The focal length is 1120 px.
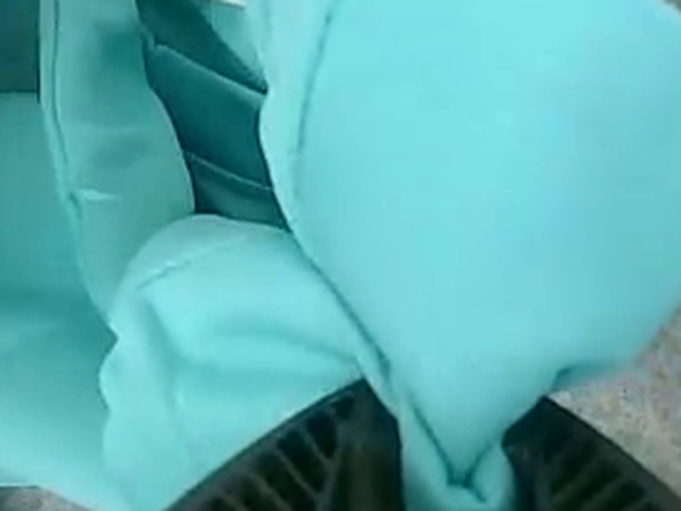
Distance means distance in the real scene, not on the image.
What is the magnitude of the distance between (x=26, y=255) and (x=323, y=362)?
0.087 metres

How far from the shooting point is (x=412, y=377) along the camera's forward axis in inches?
5.02

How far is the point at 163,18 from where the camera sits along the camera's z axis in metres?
0.233

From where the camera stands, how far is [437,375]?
12.5 centimetres

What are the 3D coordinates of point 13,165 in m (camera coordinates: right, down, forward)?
(-0.058, -0.016, 0.214)

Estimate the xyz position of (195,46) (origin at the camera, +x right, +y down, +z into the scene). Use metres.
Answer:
(-0.029, -0.042, 0.232)

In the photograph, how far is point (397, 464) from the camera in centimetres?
12.5

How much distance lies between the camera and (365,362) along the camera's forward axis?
13.4 centimetres

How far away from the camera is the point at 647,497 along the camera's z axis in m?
0.107

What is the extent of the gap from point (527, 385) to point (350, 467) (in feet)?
0.069

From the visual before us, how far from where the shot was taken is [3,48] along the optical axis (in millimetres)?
227

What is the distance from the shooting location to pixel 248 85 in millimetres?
232

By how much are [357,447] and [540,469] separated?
0.065 feet

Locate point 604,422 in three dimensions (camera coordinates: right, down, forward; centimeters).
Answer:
(6.4, 4.1, 27.1)

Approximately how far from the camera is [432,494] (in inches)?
4.96
